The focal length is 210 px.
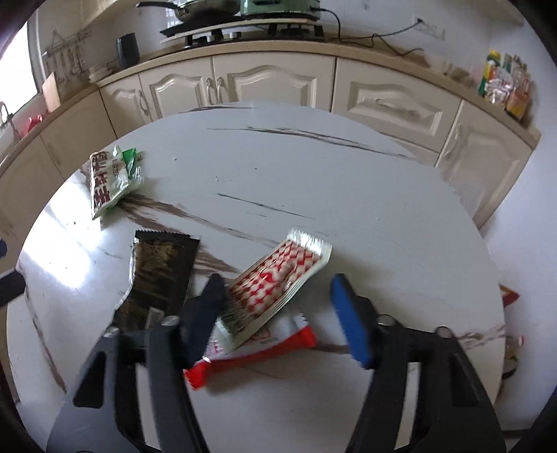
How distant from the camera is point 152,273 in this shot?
122 mm

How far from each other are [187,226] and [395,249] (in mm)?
157

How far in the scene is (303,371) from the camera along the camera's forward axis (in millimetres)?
94

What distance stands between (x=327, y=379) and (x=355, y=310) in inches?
1.87

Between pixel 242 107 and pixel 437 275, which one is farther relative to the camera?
pixel 242 107

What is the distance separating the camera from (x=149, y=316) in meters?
0.106

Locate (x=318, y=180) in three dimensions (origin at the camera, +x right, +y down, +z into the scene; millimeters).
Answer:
(37, -38, 186)

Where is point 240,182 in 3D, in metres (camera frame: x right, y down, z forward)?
(-0.032, -0.037, 0.185)

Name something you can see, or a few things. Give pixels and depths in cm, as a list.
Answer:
- red-checkered wrapper (274, 278): 11.5 cm
- red-and-white wrapper (253, 352): 9.8 cm

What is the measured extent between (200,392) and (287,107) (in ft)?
1.115

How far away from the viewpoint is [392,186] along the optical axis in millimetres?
182

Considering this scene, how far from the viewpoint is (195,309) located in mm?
79

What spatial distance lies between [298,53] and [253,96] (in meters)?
0.221

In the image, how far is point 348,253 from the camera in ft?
0.458

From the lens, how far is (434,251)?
0.136m

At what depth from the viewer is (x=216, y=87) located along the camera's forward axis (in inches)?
25.14

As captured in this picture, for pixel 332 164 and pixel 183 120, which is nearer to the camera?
pixel 332 164

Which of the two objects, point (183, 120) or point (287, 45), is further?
point (287, 45)
